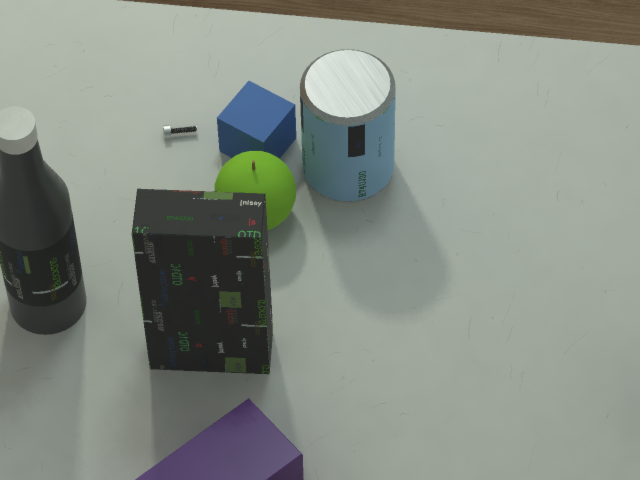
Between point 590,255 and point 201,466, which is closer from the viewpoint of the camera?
point 201,466

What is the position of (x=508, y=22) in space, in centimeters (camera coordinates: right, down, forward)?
(22.3, -25.7, 294.5)

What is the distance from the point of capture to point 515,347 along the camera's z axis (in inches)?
75.39

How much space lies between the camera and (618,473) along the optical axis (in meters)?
1.85

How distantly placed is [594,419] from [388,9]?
3.815ft

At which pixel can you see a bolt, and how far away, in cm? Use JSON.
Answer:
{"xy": [177, 130], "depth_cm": 202.8}

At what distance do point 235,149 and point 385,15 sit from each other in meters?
0.98

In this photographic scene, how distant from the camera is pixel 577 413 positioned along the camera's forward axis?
188.1 cm

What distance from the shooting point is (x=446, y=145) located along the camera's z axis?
2025 millimetres

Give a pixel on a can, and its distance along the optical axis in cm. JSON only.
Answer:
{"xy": [348, 125], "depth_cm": 190.7}

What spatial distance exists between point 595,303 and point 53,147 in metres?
0.46

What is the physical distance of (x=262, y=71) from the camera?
207.2cm

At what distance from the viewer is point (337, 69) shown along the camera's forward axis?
6.337 feet

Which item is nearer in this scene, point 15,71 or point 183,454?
point 183,454

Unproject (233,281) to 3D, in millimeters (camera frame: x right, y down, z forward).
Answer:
(-62, 30, 1800)

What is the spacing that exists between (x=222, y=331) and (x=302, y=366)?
0.08m

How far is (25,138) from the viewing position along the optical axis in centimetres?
174.9

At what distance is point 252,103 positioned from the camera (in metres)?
2.00

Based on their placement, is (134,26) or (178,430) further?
(134,26)
